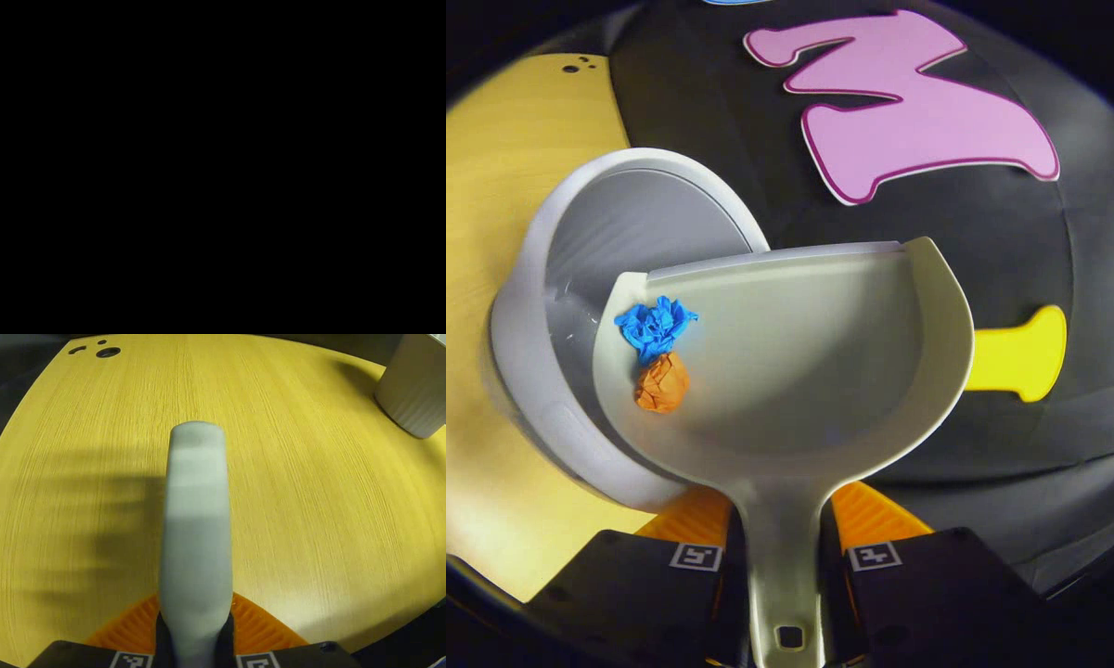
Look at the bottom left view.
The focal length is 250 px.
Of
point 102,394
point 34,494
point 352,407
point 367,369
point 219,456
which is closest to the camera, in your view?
point 219,456

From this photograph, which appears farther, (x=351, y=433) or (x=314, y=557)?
(x=351, y=433)

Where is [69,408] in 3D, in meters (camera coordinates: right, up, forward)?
(-0.216, 0.149, 0.268)

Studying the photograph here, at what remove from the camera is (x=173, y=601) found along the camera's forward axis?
10.2 centimetres

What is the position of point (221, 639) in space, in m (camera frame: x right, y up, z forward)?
(0.002, -0.071, 0.093)

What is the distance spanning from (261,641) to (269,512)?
0.17m

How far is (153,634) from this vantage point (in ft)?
0.30

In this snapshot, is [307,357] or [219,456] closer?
[219,456]

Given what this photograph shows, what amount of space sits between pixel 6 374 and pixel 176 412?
1.669 feet

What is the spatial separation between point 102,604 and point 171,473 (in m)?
0.15

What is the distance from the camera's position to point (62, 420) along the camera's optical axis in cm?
25.7

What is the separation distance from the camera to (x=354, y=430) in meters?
0.34

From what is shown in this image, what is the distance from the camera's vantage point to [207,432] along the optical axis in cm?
14.5

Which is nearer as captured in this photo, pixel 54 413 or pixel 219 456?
pixel 219 456

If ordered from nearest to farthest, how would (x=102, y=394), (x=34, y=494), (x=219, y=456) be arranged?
(x=219, y=456) → (x=34, y=494) → (x=102, y=394)

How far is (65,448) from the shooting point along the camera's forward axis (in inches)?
9.43

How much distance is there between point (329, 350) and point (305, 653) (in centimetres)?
73.9

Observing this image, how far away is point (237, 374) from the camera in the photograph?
352mm

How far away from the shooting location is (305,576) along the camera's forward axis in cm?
22.3

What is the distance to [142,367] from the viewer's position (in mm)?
330

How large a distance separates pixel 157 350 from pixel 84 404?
208 millimetres

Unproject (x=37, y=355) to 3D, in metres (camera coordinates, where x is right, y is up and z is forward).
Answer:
(-0.449, 0.409, 0.357)

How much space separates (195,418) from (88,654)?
11.52 inches
